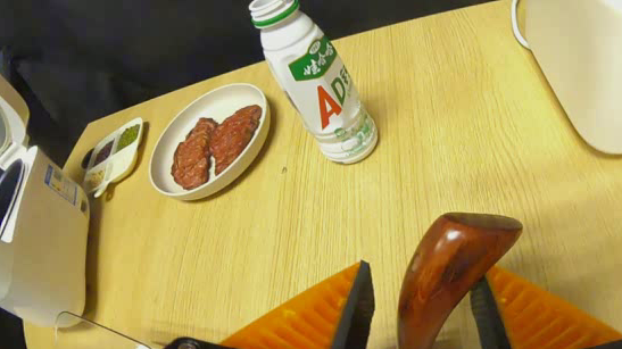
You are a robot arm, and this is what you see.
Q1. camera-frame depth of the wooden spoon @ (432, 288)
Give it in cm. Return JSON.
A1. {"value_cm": 12}

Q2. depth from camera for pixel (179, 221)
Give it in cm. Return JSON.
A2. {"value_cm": 43}

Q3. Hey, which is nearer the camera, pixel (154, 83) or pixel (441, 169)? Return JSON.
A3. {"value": "pixel (441, 169)"}

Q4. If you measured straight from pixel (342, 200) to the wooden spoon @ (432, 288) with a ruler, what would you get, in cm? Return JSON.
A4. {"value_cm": 23}

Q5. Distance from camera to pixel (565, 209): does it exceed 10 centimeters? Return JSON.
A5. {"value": true}

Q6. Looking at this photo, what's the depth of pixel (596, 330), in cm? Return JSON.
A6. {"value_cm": 8}

